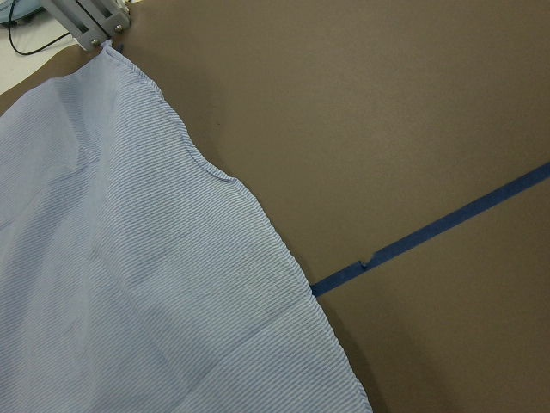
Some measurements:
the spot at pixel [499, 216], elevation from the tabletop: 0 centimetres
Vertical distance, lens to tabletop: 30 centimetres
